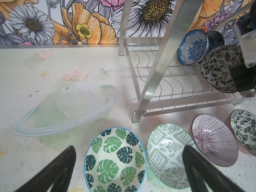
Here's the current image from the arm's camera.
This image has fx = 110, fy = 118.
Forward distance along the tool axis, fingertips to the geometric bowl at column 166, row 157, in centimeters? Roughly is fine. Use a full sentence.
Along the gripper's pointing direction, the geometric bowl at column 166, row 157 lies ahead of the fingertips by 12 cm.
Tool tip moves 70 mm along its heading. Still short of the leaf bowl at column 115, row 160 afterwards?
Yes.
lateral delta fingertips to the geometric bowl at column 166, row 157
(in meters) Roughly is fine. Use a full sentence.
The left-right offset of the geometric bowl at column 166, row 157 with respect to the end effector is 0.09 m right.
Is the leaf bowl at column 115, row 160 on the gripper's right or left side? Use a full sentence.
To bring the tool in line with the leaf bowl at column 115, row 160, nudge it left.
